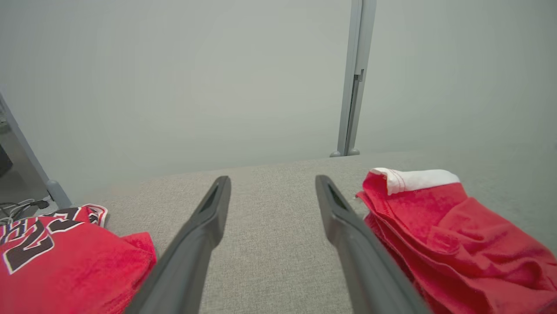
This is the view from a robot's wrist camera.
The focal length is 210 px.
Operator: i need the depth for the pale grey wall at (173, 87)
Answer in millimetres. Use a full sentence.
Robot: The depth of the pale grey wall at (173, 87) is 590mm.
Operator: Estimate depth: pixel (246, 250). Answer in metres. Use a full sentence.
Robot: The depth of pixel (246, 250) is 0.236m.
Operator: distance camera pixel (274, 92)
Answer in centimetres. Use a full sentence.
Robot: The z-distance from the camera to pixel (274, 92) is 63.1cm.
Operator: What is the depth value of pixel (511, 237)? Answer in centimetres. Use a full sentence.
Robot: Seen from the camera, pixel (511, 237) lies at a depth of 16.6cm.
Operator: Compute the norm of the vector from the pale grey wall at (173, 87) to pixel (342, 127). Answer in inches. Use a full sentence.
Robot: The Euclidean distance from the pale grey wall at (173, 87) to pixel (342, 127) measures 20.9in.
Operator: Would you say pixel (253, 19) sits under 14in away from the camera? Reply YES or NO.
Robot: NO
